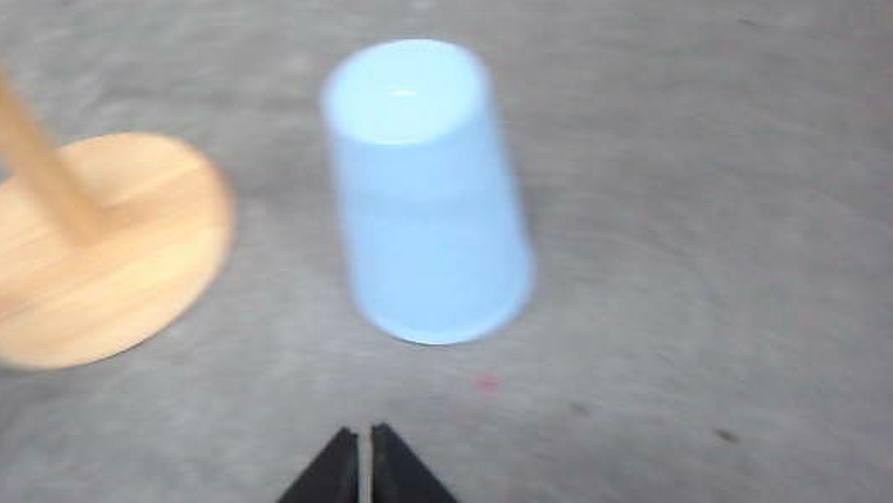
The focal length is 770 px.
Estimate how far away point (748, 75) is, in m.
0.398
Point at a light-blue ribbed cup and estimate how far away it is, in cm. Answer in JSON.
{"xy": [433, 227], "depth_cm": 28.6}
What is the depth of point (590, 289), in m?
0.338
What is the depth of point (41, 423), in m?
0.346
